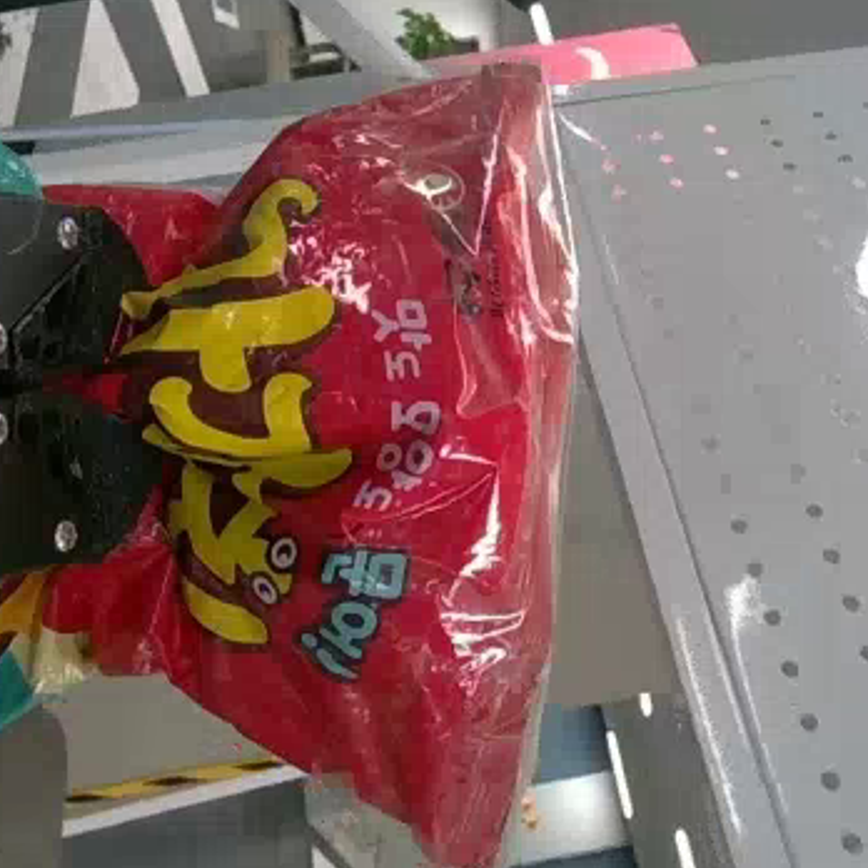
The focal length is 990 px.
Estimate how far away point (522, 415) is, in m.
0.185
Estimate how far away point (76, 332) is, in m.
0.154
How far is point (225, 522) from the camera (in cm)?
17.7
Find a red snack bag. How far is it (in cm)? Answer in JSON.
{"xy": [350, 347], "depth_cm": 16.6}
